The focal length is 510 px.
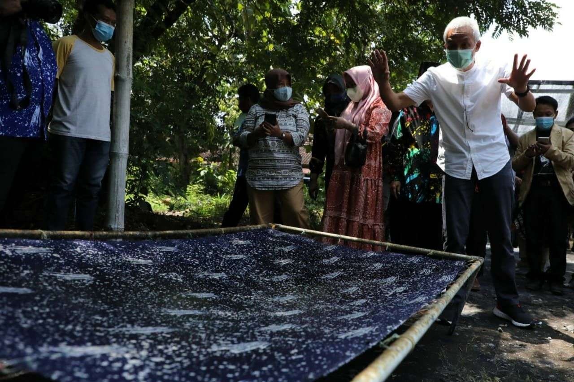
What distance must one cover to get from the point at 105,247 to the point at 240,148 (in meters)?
2.65

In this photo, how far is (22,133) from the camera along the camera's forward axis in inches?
112

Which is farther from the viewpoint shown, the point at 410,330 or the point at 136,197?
the point at 136,197

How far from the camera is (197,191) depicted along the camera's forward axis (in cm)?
1383

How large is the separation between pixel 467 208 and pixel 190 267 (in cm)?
183

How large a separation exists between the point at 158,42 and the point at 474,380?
5.26 meters

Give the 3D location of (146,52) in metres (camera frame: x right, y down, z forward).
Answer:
(-1.40, -1.37, 5.04)

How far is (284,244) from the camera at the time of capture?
286 cm

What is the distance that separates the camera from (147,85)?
4832 millimetres

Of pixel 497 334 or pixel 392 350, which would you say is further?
pixel 497 334

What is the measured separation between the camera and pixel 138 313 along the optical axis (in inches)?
58.0

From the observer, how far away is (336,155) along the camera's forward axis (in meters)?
3.90

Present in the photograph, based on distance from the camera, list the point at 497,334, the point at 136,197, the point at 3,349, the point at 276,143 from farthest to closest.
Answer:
the point at 136,197
the point at 276,143
the point at 497,334
the point at 3,349

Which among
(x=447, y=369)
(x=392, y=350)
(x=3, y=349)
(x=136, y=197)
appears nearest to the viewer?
(x=3, y=349)

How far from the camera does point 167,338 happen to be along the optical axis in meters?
1.29

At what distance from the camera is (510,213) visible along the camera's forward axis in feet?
10.2

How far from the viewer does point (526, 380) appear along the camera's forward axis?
88.4 inches

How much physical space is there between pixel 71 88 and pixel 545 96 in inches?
139

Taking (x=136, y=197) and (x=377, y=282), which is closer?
(x=377, y=282)

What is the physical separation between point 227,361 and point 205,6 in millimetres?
4988

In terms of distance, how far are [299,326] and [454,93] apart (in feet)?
6.79

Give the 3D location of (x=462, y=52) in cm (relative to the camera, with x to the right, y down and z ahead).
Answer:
(101, -80, 292)

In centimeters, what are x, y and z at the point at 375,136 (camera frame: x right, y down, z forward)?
(64, -39, 369)
